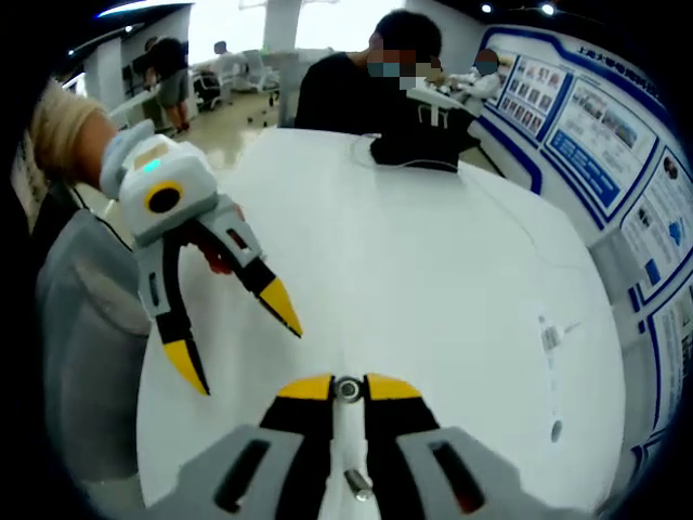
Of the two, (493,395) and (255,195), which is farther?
(255,195)

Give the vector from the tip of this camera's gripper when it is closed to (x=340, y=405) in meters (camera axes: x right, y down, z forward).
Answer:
(-0.014, 0.075, 0.071)

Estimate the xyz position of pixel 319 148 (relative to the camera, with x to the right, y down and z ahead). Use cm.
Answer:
(-6.7, -26.5, 45.7)

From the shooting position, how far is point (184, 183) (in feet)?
0.351

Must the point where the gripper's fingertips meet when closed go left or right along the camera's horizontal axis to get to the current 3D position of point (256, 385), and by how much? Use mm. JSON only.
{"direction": "left", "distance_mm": 98}

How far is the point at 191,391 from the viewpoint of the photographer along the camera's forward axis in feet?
0.558

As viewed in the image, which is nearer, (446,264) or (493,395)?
(493,395)

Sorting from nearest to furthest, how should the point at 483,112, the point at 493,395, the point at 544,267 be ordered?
the point at 493,395, the point at 544,267, the point at 483,112

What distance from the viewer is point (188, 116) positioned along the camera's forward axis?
6.979 ft

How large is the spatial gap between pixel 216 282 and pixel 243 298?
0.147 feet

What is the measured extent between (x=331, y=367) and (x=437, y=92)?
7.332 ft

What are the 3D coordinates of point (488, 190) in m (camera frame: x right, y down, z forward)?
(0.366, -0.205, 0.497)

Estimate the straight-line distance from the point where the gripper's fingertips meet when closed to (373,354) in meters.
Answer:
0.113

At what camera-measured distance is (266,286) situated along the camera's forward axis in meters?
0.163

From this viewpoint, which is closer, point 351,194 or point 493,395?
point 493,395

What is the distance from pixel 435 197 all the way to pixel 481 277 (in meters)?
0.187

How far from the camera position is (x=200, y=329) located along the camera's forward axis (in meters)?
0.210

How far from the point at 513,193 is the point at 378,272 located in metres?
0.572

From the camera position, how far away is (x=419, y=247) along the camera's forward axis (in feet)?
1.085

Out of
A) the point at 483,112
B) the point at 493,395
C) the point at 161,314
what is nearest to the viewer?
the point at 161,314

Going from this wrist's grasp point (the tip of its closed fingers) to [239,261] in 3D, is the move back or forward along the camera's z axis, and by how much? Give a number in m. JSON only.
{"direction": "forward", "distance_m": 0.032}

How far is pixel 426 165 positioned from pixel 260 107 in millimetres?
3168

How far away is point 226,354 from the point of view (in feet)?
0.666

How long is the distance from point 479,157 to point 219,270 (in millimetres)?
3365

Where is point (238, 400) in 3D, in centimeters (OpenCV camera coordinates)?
(-11.1, 13.2, 18.0)

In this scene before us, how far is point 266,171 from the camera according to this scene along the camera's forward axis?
15.03 inches

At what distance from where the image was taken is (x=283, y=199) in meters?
0.343
